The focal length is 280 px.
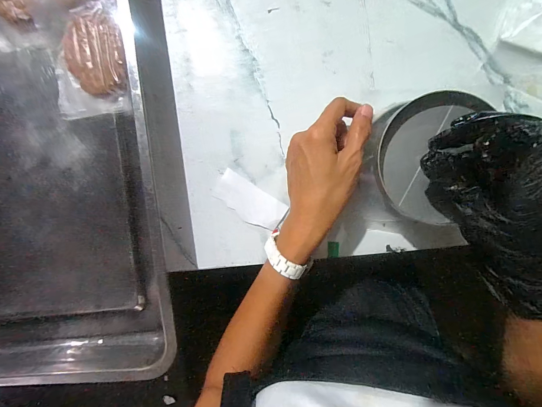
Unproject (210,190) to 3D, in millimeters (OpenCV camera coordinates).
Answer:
(-69, -14, 318)

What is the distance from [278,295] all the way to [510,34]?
0.335 metres

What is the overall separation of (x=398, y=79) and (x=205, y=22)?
8.41 inches

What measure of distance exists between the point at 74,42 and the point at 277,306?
0.349 m

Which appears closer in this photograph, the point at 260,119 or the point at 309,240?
the point at 309,240

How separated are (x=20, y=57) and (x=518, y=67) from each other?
0.532 m

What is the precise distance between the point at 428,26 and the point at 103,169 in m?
0.379

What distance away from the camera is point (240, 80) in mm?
302

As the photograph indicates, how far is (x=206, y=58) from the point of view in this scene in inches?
12.02

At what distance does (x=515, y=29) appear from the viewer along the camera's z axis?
0.267m

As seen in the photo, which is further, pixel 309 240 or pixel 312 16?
pixel 312 16

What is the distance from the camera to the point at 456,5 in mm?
277

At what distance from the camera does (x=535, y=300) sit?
0.213 metres

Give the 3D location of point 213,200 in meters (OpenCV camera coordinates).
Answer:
(-0.065, -0.003, 0.319)

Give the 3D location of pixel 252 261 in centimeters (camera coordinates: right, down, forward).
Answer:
(-2.1, 6.5, 31.7)

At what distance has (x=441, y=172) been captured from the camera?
0.700ft

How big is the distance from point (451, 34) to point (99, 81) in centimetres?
36.8

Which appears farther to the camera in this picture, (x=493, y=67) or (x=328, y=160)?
(x=493, y=67)

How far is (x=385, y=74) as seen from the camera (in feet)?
0.947

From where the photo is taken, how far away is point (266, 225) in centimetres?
31.4

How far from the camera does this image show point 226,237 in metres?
0.321
